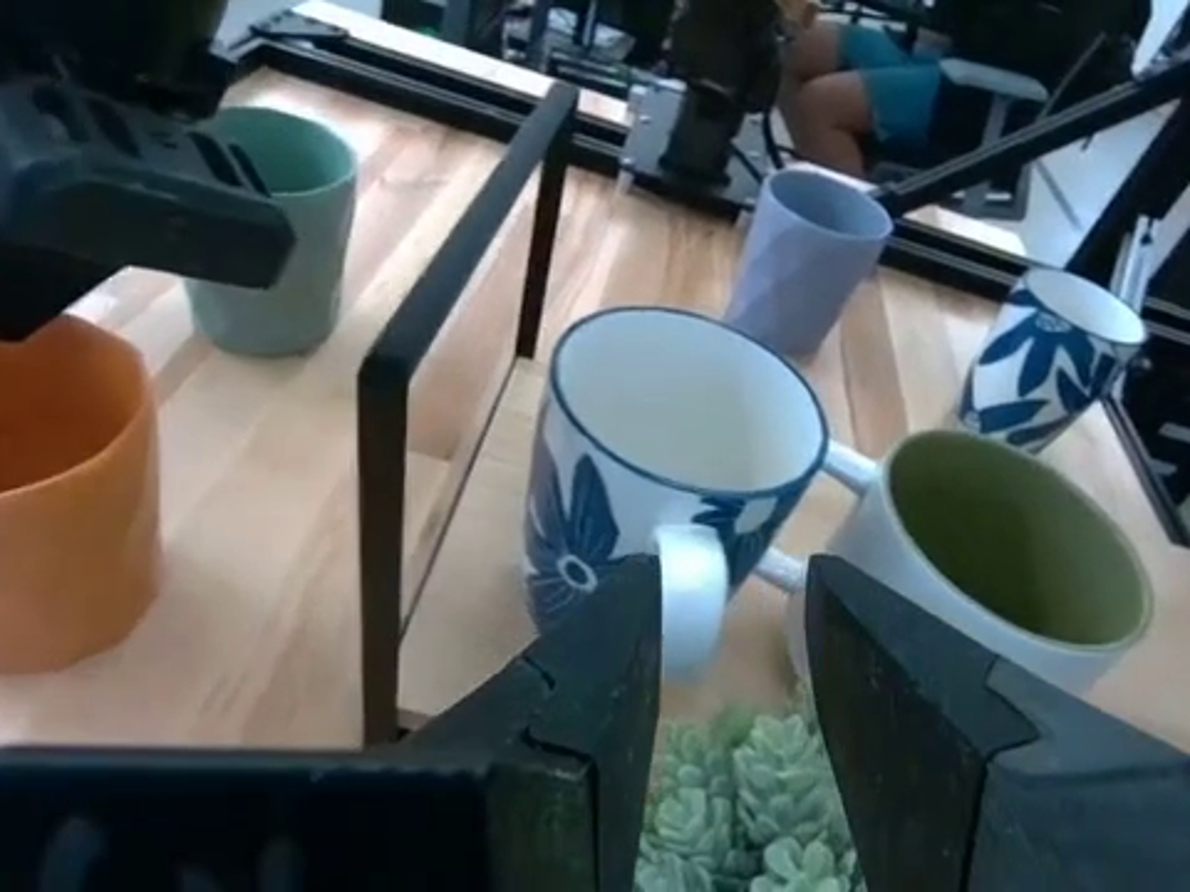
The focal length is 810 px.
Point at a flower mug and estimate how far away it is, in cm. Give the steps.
Pixel: (683, 434)
Edge pixels: (534, 442), (777, 528)
Size in the image = √((777 − 534)² + (528 − 442)²) = 258 px
True size ≈ 7.4 cm
Distance from the camera = focal length × true size / size in the image = 810 × 7.4 / 258 = 23.2 cm
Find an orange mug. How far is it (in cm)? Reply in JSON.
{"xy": [11, 422], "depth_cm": 27.6}
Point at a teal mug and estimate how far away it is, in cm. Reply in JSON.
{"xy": [276, 320], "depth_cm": 40.1}
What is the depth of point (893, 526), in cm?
24.9
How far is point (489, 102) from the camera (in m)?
0.707
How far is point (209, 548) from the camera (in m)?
0.325
